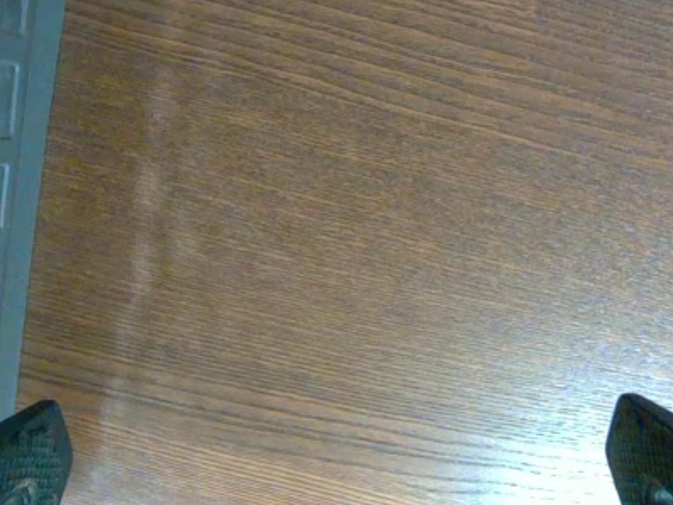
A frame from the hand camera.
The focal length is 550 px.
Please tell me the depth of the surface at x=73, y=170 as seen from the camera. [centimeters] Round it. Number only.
25
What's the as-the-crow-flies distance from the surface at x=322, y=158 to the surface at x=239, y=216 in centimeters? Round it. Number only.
5
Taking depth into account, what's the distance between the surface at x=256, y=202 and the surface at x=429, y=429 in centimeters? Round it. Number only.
13
